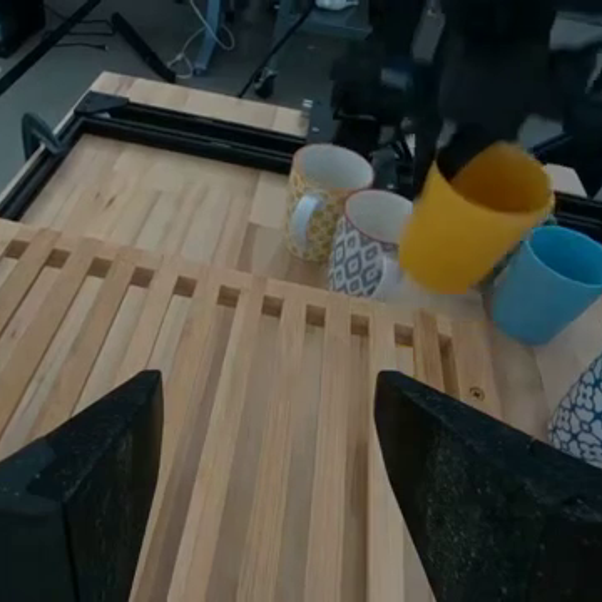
Query: Does hugging the left side of the frame give more or less clearance from the rack at (x=194, y=368) than hugging the right side?
a. less
b. more
Result: a. less
Query: Would pushing the orange mug toward the gripper mean moving it leftward in the camera's view?
a. yes
b. no
Result: a. yes
